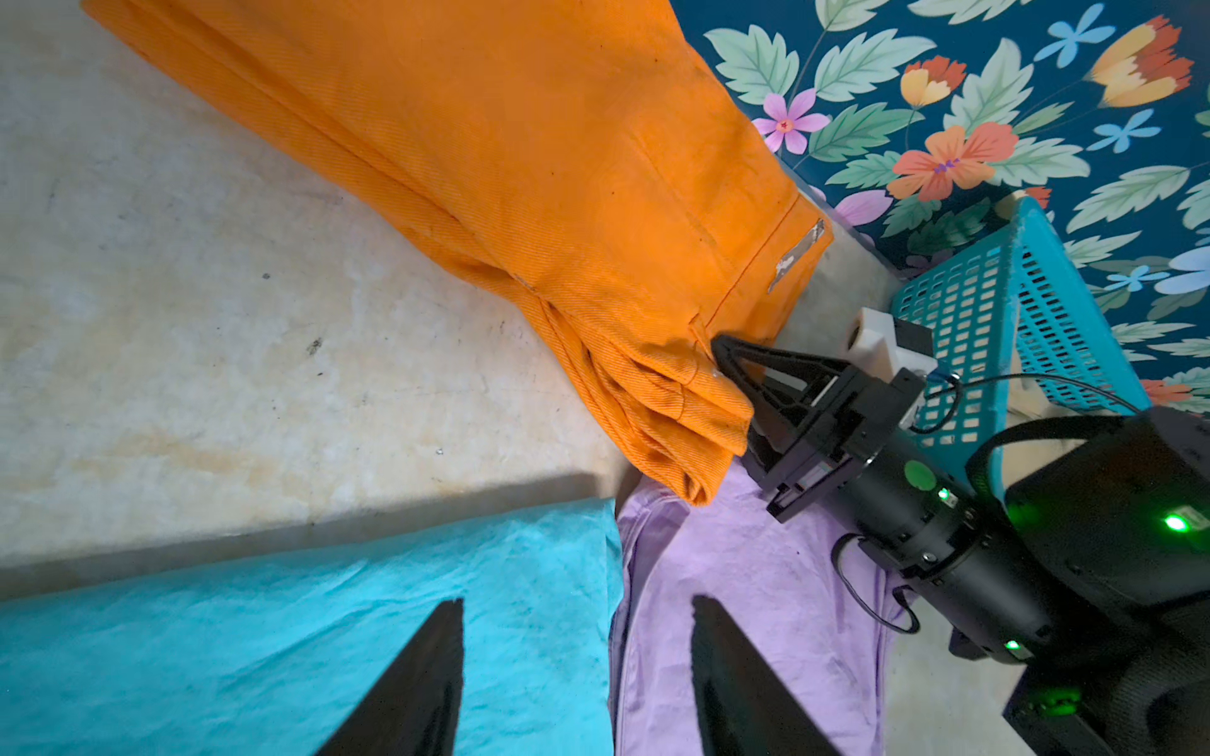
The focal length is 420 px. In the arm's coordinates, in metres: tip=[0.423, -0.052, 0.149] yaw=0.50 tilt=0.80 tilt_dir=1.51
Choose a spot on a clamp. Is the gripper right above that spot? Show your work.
Clamp: pixel (729, 373)
Spot straight below the gripper: (470, 538)
Gap right in the picture ≈ 0.139 m
Gap up in the picture ≈ 0.080 m
Picture right, in the arm's axes = (cos(yaw), sin(yaw)) = (cos(0.50), sin(0.50)) = (0.878, 0.479)
Picture up, in the arm's axes = (-sin(yaw), cos(yaw)) = (-0.479, 0.878)
Move = gap right * picture right + gap up * picture up = 0.139 * (0.878, 0.479) + 0.080 * (-0.479, 0.878) = (0.084, 0.137) m
Goal = tip + move = (0.423, -0.052) + (0.084, 0.137) = (0.507, 0.085) m
Distance to move = sqrt(0.084^2 + 0.137^2) = 0.161 m
Lined up (within 0.02 m)? 0.161 >= 0.02, so no
